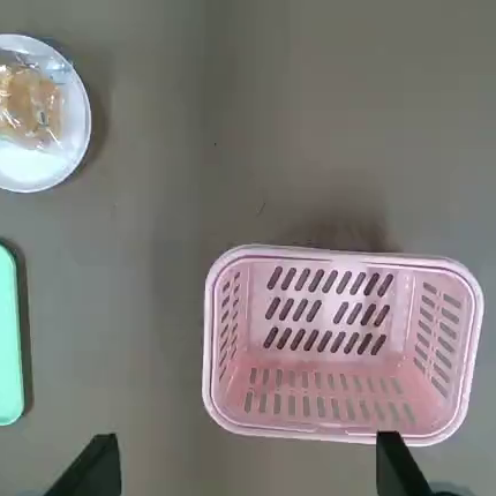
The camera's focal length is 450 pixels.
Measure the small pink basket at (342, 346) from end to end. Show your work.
Actual size ≈ 27.6 cm
Edges: (204, 336), (474, 355)
Size in pixels = √((474 - 204)² + (355 - 336)²) = 271 px
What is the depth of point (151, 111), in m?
0.558
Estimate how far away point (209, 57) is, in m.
0.543
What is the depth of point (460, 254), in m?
0.577
